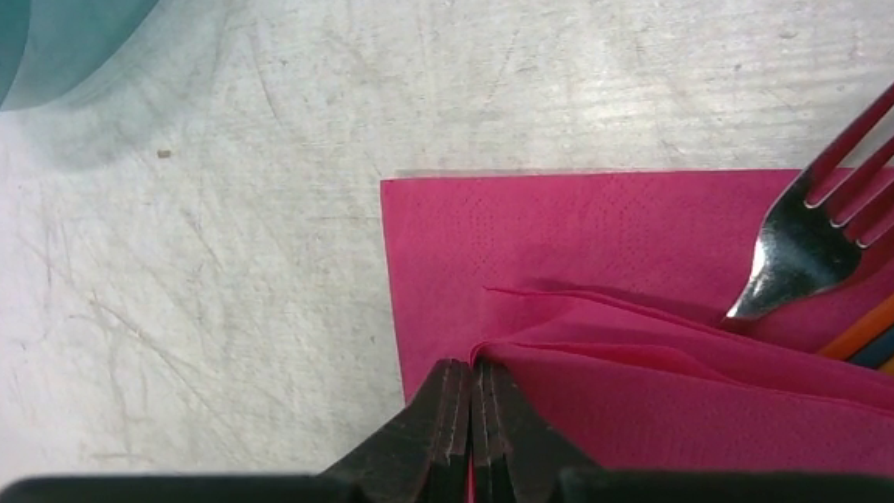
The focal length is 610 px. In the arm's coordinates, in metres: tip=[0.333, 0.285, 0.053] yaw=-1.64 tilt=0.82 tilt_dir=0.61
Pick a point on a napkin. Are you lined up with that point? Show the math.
Napkin: at (592, 283)
Where the gripper would land if it went straight down: (520, 334)
Offset right in the image ≈ 0.015 m
Offset up in the image ≈ 0.014 m
Image right, in the arm's axes = (cos(yaw), sin(yaw)) = (cos(-1.64), sin(-1.64)) = (-0.069, -0.998)
Image up, in the arm's axes = (-sin(yaw), cos(yaw)) = (0.998, -0.069)
Move = offset right * image right + offset up * image up = 0.015 * (-0.069, -0.998) + 0.014 * (0.998, -0.069) = (0.013, -0.016) m
Goal = tip + move = (0.333, 0.285) + (0.013, -0.016) = (0.346, 0.269) m
Distance to move = sqrt(0.013^2 + (-0.016)^2) = 0.021 m
Lined up (within 0.02 m)? 0.021 >= 0.02, so no
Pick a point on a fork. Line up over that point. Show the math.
Fork: at (815, 238)
Where the gripper would land if it went straight down: (520, 334)
Offset right in the image ≈ 0.069 m
Offset up in the image ≈ 0.033 m
Image right, in the arm's axes = (cos(yaw), sin(yaw)) = (cos(-1.64), sin(-1.64)) = (-0.069, -0.998)
Image up, in the arm's axes = (-sin(yaw), cos(yaw)) = (0.998, -0.069)
Move = offset right * image right + offset up * image up = 0.069 * (-0.069, -0.998) + 0.033 * (0.998, -0.069) = (0.028, -0.071) m
Goal = tip + move = (0.333, 0.285) + (0.028, -0.071) = (0.361, 0.214) m
Distance to move = sqrt(0.028^2 + (-0.071)^2) = 0.076 m
Lined up to begin with (within 0.02 m)? 0.076 >= 0.02, so no
